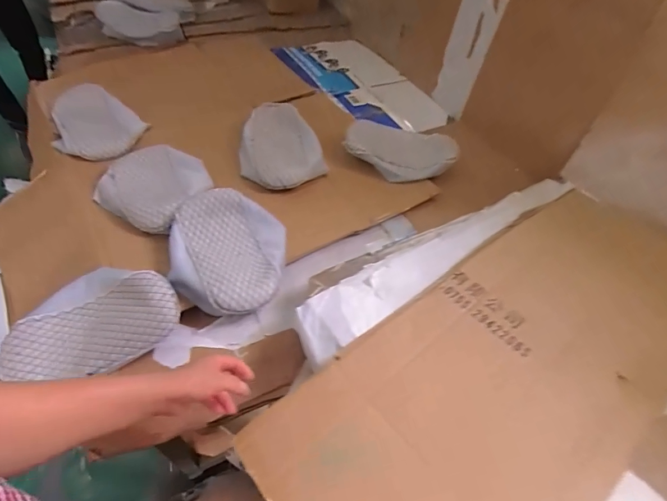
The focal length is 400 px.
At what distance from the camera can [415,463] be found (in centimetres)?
53.9

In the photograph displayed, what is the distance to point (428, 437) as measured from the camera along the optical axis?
56.0 cm

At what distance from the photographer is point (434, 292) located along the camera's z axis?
713 mm

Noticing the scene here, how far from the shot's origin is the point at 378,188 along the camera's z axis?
1.067 meters

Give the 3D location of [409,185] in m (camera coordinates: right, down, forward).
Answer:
(0.202, -0.173, 1.076)

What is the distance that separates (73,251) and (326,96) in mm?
922

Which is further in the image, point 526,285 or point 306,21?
point 306,21

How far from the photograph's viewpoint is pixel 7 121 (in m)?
2.036

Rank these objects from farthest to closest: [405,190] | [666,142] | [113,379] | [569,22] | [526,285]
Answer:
[569,22] → [405,190] → [666,142] → [526,285] → [113,379]

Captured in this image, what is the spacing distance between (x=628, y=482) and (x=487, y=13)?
119.1cm

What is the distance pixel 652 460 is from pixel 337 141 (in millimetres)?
884

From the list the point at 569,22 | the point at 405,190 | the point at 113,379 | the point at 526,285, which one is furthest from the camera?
the point at 569,22

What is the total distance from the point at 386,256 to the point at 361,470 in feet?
1.337

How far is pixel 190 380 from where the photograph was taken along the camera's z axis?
1.611 ft

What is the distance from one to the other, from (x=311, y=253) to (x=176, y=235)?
290mm

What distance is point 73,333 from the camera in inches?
29.10

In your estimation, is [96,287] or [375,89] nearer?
[96,287]

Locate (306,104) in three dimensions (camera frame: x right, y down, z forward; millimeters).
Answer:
(-91, -499, 1379)

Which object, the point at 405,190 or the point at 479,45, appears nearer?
the point at 405,190

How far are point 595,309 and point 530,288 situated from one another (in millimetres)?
105

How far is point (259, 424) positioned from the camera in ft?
1.890

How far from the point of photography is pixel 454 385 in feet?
1.998

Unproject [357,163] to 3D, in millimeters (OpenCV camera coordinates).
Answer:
(66, -236, 1087)
